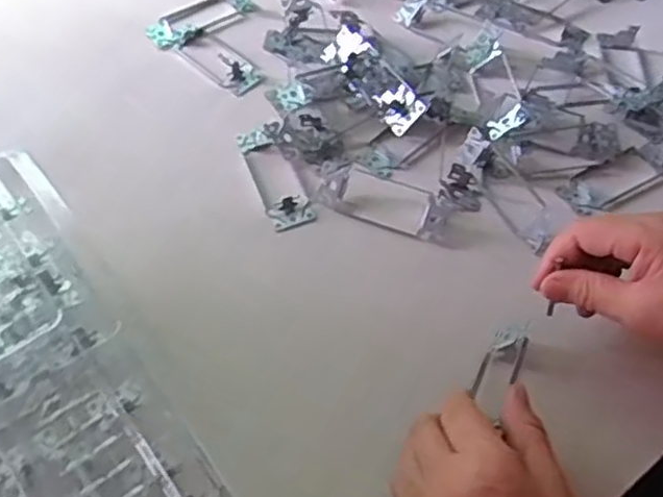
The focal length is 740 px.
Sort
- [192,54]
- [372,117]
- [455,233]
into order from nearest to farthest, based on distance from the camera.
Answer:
1. [455,233]
2. [372,117]
3. [192,54]

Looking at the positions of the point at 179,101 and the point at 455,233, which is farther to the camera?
the point at 179,101

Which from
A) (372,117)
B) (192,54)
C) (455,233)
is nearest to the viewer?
(455,233)

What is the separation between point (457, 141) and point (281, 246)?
168mm

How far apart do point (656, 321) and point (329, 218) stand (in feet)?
0.809

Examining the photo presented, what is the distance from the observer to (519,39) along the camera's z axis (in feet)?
2.151

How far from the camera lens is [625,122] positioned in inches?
22.83

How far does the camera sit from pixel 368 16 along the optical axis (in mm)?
679

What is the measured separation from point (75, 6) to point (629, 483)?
615 millimetres

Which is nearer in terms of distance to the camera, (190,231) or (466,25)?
(190,231)

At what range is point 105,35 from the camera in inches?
26.56

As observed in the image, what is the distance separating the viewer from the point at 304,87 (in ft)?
2.059

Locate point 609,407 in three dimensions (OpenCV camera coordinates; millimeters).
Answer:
(181, 104, 475)

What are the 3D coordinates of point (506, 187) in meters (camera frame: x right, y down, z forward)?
(0.135, -0.048, 0.565)

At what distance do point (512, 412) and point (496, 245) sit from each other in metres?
0.159

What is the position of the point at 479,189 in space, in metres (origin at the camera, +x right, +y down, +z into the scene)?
(0.114, -0.046, 0.565)

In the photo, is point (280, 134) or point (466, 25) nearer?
point (280, 134)

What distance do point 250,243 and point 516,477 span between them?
27.6 cm

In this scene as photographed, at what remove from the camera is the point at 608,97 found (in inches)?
23.35

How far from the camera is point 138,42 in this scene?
0.669 meters

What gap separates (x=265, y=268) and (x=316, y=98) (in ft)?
0.517

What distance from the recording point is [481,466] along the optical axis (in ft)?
1.238

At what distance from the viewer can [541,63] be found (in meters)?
0.626
